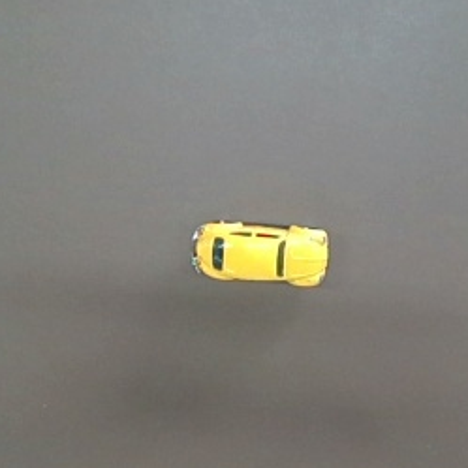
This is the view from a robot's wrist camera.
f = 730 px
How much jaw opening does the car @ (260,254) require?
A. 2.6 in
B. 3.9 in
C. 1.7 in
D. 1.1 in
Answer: C
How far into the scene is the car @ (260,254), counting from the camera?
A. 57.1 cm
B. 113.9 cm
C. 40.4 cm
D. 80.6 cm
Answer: A
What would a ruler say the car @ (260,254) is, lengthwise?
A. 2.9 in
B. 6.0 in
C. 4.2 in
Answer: C
